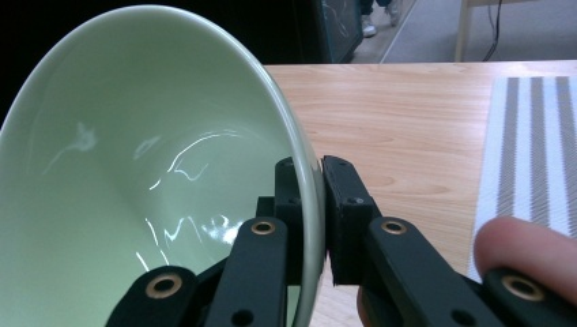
<question>For the surface at column 371, row 26 and the surface at column 528, row 192, whose distance to the camera is larger?
(A) the surface at column 371, row 26
(B) the surface at column 528, row 192</question>
<answer>(A)</answer>
<question>What depth would a depth sensor at the camera report for the surface at column 344, row 50?
(A) 1.75 m
(B) 2.65 m</question>
<answer>(A)</answer>
<question>I wonder if the surface at column 344, row 27 is further away from the camera than the surface at column 549, row 168.
(A) No
(B) Yes</question>
<answer>(B)</answer>
